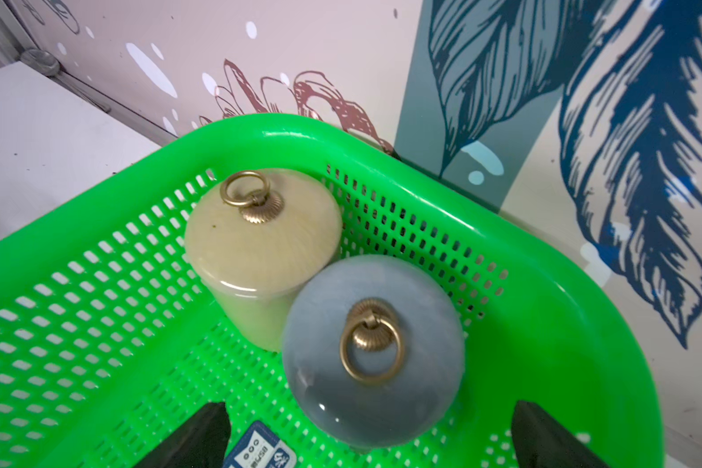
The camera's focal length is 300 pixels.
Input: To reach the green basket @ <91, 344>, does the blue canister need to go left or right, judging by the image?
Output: left
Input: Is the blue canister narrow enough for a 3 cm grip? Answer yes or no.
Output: no
